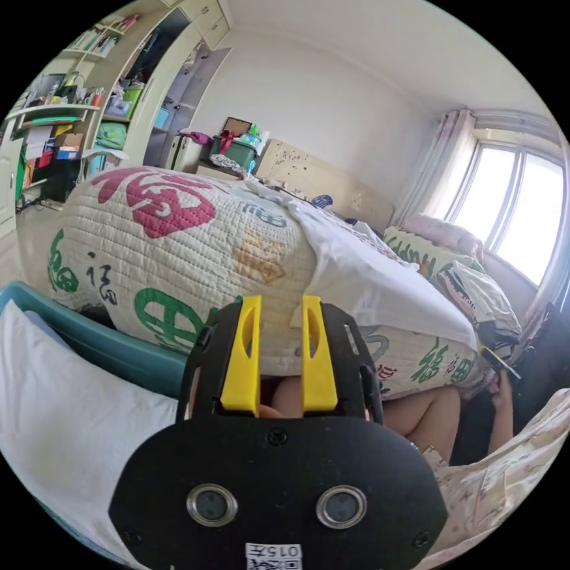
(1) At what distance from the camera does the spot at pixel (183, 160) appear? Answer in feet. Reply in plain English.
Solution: I'd say 5.4 feet.
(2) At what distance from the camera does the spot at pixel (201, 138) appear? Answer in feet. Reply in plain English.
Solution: I'd say 5.2 feet.
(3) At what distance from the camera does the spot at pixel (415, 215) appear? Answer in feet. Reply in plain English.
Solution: I'd say 5.1 feet.
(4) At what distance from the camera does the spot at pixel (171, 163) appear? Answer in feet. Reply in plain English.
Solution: I'd say 5.4 feet.
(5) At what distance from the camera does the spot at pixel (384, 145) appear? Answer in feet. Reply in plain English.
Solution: I'd say 6.6 feet.
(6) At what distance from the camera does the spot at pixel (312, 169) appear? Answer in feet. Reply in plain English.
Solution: I'd say 7.2 feet.
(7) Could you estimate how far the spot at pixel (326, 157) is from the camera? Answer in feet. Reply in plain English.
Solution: I'd estimate 7.1 feet.
